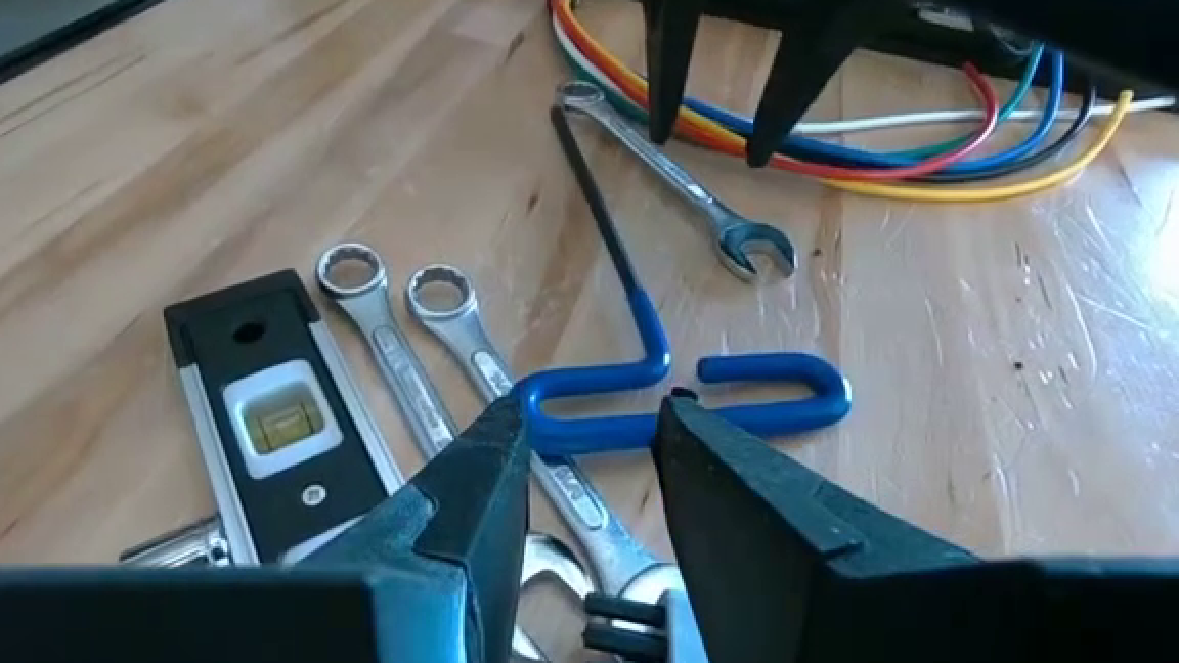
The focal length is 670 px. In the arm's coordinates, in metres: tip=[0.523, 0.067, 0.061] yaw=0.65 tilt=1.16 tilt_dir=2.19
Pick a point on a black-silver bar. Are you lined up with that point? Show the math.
Black-silver bar: at (279, 412)
Spot straight below the gripper: (556, 590)
Offset right in the image ≈ -0.072 m
Offset up in the image ≈ 0.037 m
Image right, in the arm's axes = (cos(yaw), sin(yaw)) = (cos(0.65), sin(0.65)) = (0.796, 0.605)
Image up, in the arm's axes = (-sin(yaw), cos(yaw)) = (-0.605, 0.796)
Move = offset right × image right + offset up × image up = -0.072 × (0.796, 0.605) + 0.037 × (-0.605, 0.796) = (-0.080, -0.014) m
Target = tip + move = (0.523, 0.067) + (-0.080, -0.014) = (0.443, 0.053) m
Length of the move = √((-0.080)² + (-0.014)²) = 0.081 m
Lined up (within 0.02 m)? 0.081 ≥ 0.02, so no
